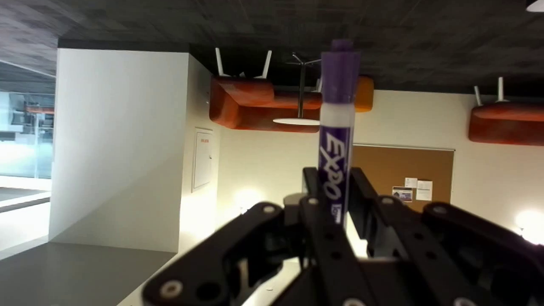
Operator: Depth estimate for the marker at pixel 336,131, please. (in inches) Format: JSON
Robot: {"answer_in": 5.9}
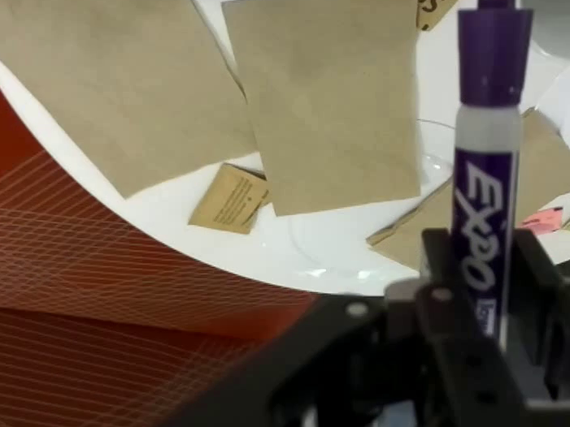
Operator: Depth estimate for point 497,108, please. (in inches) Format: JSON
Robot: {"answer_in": 5.2}
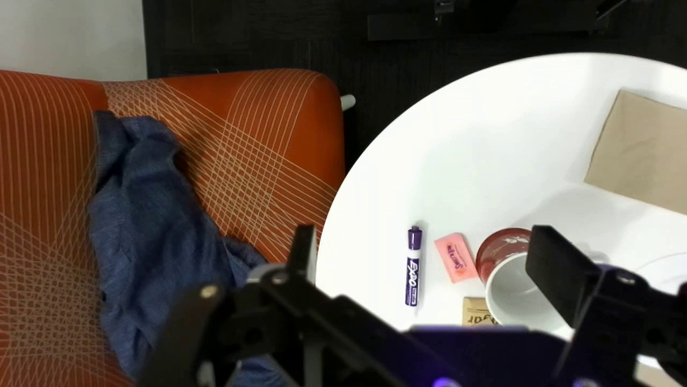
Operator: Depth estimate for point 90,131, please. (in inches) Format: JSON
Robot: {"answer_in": 30.7}
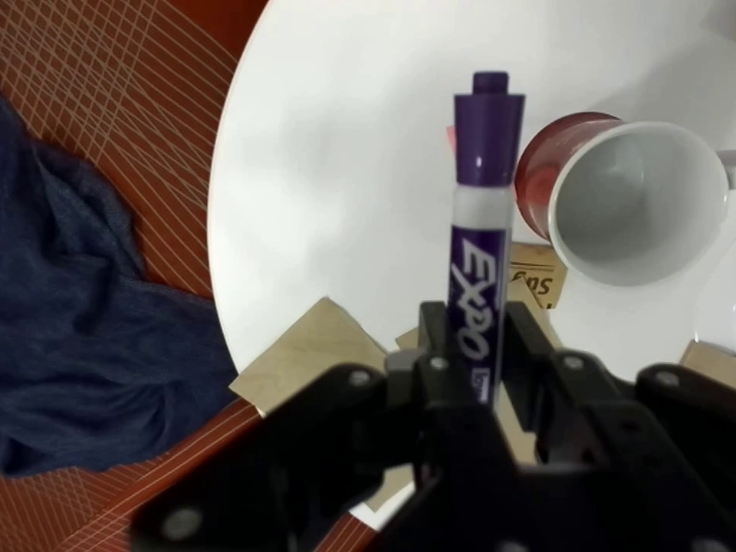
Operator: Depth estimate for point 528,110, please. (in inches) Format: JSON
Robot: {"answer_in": 14.6}
